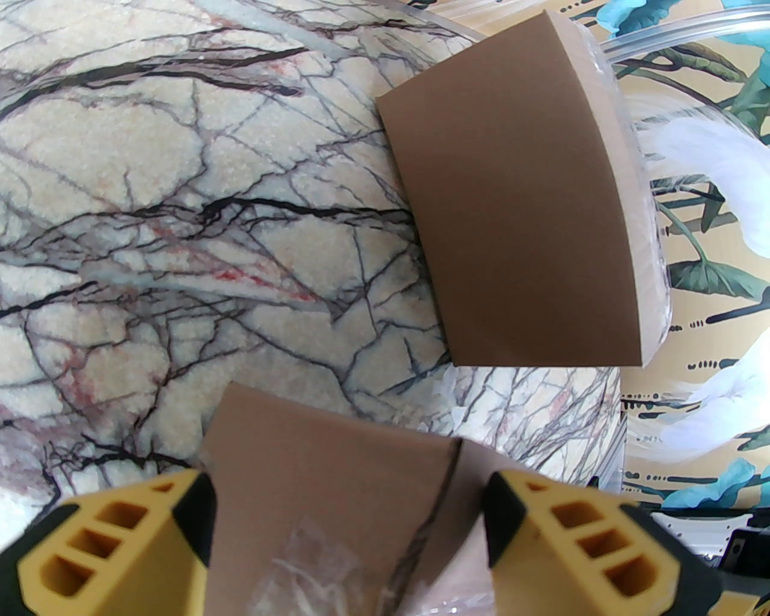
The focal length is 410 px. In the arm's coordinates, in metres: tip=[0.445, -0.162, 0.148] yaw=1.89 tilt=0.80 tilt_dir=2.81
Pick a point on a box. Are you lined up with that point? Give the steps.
Box: pixel (514, 144)
Spot straight below the gripper: (196, 406)
Gap right in the picture ~ 0.153 m
Gap up in the picture ~ 0.155 m
Picture right, in the arm's axes = (cos(yaw), sin(yaw)) = (cos(1.89), sin(1.89)) = (-0.314, 0.949)
Picture up, in the arm's axes = (-sin(yaw), cos(yaw)) = (-0.949, -0.314)
Move = gap right * picture right + gap up * picture up = 0.153 * (-0.314, 0.949) + 0.155 * (-0.949, -0.314) = (-0.195, 0.097) m
New position = tip + move = (0.445, -0.162) + (-0.195, 0.097) = (0.250, -0.065) m
Length of the move = sqrt((-0.195)**2 + 0.097**2) = 0.218 m
Lined up (within 0.02 m)? 0.218 >= 0.02, so no
